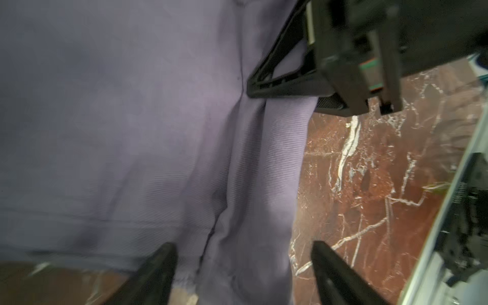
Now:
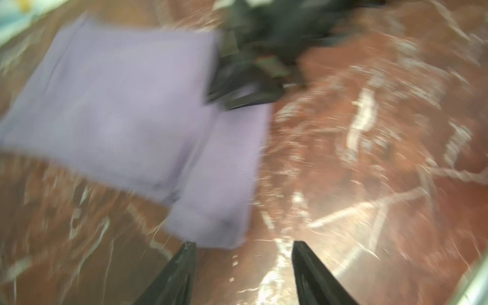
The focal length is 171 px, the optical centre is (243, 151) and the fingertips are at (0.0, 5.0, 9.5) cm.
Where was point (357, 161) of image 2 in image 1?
[344, 192]
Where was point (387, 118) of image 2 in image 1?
[368, 145]
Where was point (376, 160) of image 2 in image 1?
[358, 191]
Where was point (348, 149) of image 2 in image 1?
[338, 179]
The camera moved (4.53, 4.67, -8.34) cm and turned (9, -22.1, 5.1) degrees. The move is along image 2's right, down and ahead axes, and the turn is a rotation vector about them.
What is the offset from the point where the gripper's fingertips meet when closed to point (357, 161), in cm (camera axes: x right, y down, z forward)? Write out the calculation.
Match in image 1: (344, 192)
Lens distortion: small
Corrected for the turn = (344, 192) rotated by (-9, 22.1, -5.1) degrees = (488, 230)
Shift in x = 488 − 357 = 131 px
Pixels from centre = 488 − 243 = 245 px
Depth = (focal length × move right − pixels from centre × move ahead) ÷ shift = (171 × 4.53 − 245 × (-8.34)) ÷ 131 = (774.63 − (-2043.3)) ÷ 131 = 2817.93 ÷ 131 = 21.5 cm
Right of the camera = (x − centre x) × depth ÷ focal length = (357 − 243) × 21.5 ÷ 171 = 14.3 cm
Down from the camera = (y − centre y) × depth ÷ focal length = (161 − 151) × 21.5 ÷ 171 = 1.3 cm
From the fingertips = (right, down, depth) − fingertips = (14.3, 1.3, 21.5) − (0.0, 5.0, 9.5) = (14.3, -3.7, 12.0) cm
Between the fingers? no
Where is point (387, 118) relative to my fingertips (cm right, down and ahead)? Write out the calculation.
Match in image 1: (368, 145)
Lens distortion: small
Corrected for the turn = (368, 145) rotated by (-9, 22.1, -5.1) degrees = (519, 155)
Shift in x = 519 − 387 = 132 px
Pixels from centre = 519 − 243 = 276 px
Depth = (focal length × move right − pixels from centre × move ahead) ÷ shift = (171 × 4.53 − 276 × (-8.34)) ÷ 132 = (774.63 − (-2301.84)) ÷ 132 = 3076.47 ÷ 132 = 23.3 cm
Right of the camera ≈ 19.7 cm
Down from the camera ≈ -4.2 cm
From the fingertips = (right, down, depth) − fingertips = (19.7, -4.2, 23.3) − (0.0, 5.0, 9.5) = (19.7, -9.2, 13.8) cm
Between the fingers? no
